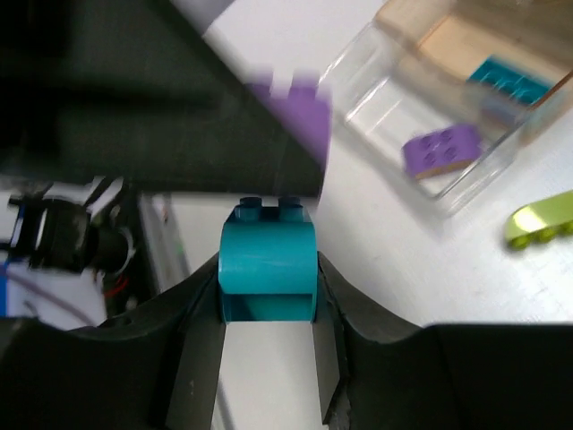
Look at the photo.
Question: Copying the photo's arrangement of the purple brick at (439, 150) and the cyan lego at (267, 264) onto a shelf, which side would the purple brick at (439, 150) occupy, right or left?
Answer: Right

Question: Dragging both straight at the camera, does the cyan brick at (511, 79) reach it after the cyan lego at (267, 264)?
Answer: Yes

Question: To push the cyan lego at (267, 264) closer to the purple brick at (439, 150), which way in the camera image should the gripper shove it, left or right?
Answer: Right

Question: In a top-to-bottom list of what's in the photo, would the purple brick at (439, 150) be placed ahead of the cyan lego at (267, 264)?
Answer: Yes

Question: If you moved straight from the lens to each object at the same pace, which trip, to the cyan lego at (267, 264) or the purple brick at (439, 150), would be quicker?
Answer: The cyan lego

